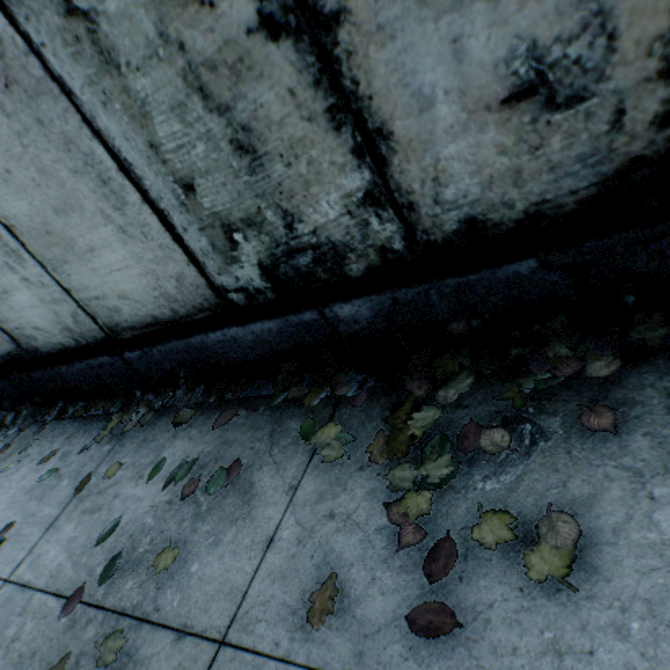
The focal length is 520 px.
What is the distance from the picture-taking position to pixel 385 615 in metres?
1.66

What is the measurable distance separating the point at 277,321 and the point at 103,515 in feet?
5.00

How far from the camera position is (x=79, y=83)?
2361 millimetres

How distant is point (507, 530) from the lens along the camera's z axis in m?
1.64

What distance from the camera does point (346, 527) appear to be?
79.7 inches

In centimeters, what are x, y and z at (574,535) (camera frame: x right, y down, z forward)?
(71, 60, 152)

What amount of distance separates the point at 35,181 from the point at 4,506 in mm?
2393

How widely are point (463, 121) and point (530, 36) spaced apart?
317 mm

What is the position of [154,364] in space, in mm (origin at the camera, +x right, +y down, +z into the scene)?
(-1269, 214, 3669)

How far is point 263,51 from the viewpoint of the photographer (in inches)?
77.0

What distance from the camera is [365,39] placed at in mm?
1797

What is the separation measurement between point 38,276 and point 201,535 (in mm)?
2199

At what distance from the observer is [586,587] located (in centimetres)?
142

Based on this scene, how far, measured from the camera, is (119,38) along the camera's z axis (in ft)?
7.01

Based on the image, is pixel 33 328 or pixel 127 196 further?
pixel 33 328

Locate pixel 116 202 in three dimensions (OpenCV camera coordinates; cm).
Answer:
(-114, -68, 278)

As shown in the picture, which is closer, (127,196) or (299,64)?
(299,64)

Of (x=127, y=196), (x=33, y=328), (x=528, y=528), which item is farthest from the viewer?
(x=33, y=328)

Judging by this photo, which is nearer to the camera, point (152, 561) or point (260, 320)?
point (152, 561)

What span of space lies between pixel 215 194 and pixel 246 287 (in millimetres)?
541

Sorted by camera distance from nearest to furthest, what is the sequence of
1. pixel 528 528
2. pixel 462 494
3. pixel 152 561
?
pixel 528 528
pixel 462 494
pixel 152 561

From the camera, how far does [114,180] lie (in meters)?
2.67

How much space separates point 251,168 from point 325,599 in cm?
176
